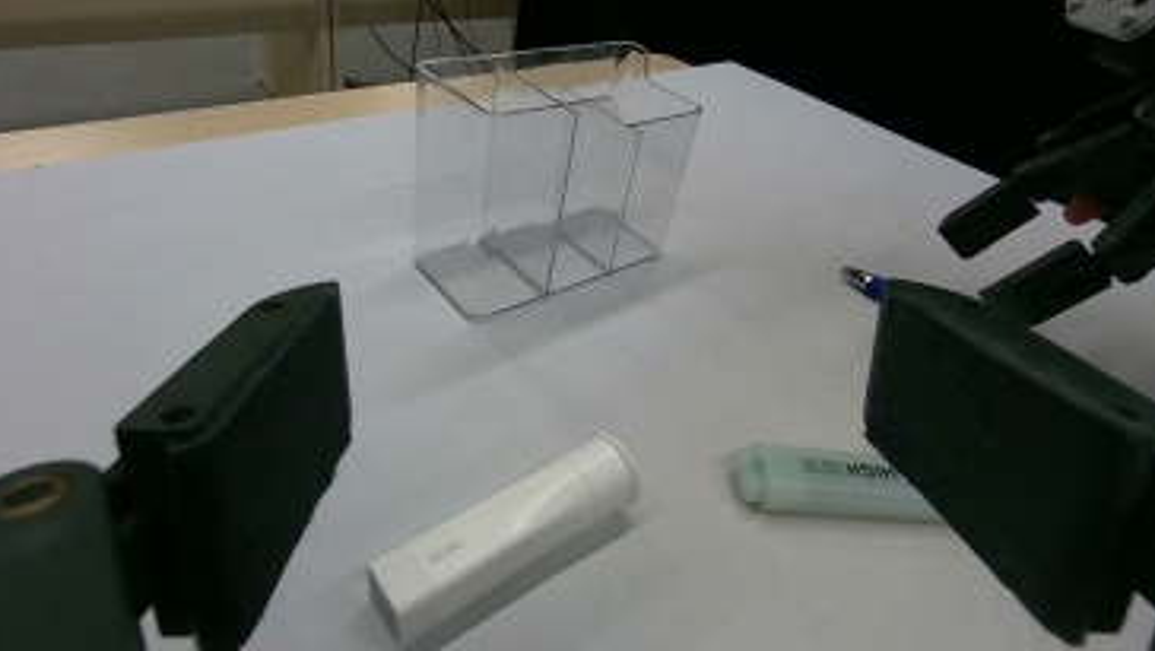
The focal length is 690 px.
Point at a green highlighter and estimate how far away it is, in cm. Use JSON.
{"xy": [794, 481], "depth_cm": 24.5}
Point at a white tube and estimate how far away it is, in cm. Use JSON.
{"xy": [436, 576], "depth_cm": 19.1}
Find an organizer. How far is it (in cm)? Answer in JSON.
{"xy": [553, 131], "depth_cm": 27.8}
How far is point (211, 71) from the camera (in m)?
2.116
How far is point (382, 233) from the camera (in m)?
0.364
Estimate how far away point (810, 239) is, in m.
0.423
